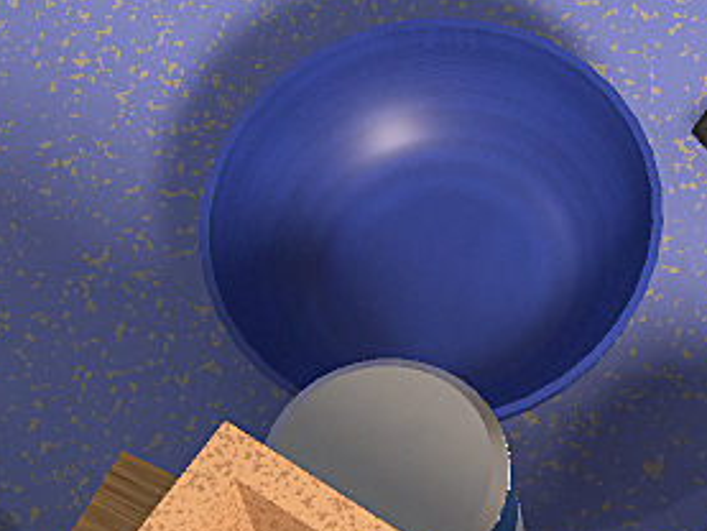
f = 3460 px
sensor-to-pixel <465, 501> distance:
35.1 inches
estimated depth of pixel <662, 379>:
40.7 inches
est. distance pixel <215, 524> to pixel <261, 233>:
10.3 inches
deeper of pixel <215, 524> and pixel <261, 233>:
pixel <261, 233>
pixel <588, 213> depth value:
41.3 inches
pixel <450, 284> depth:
41.5 inches
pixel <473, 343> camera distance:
41.1 inches
